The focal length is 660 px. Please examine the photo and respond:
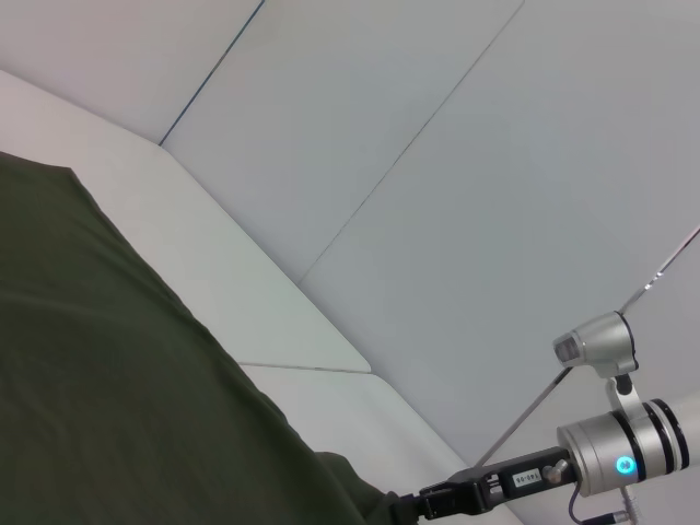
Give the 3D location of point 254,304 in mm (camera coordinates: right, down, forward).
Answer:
(-110, 47, 827)

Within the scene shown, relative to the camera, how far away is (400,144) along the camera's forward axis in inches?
39.17

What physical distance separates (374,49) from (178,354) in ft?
2.106

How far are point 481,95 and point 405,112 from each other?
11.6 centimetres

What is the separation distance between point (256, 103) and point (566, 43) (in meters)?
0.495

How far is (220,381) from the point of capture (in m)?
0.589

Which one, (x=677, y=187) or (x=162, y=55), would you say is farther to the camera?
(x=162, y=55)

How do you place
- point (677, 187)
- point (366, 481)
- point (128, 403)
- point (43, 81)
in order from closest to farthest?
point (128, 403) < point (366, 481) < point (677, 187) < point (43, 81)

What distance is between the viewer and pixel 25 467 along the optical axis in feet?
1.172

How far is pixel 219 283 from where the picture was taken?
0.806 metres

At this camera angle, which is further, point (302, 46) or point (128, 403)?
point (302, 46)

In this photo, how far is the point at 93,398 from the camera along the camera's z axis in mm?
445

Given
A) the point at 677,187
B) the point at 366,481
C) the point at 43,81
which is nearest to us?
the point at 366,481

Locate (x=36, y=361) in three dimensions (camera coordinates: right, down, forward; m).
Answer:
(-0.199, 0.062, 0.437)

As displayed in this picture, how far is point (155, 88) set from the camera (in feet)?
3.631

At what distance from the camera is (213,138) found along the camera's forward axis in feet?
3.780

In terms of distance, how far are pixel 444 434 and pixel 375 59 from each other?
1.861 ft

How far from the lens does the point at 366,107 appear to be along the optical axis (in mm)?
1028

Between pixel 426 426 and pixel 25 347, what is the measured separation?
58.5 cm

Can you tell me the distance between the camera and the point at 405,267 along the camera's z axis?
3.179 feet

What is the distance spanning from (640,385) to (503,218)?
0.271 metres

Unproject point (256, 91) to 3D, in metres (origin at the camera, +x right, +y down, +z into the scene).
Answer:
(-0.144, -0.295, 1.121)

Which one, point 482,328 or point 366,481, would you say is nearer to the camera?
point 366,481
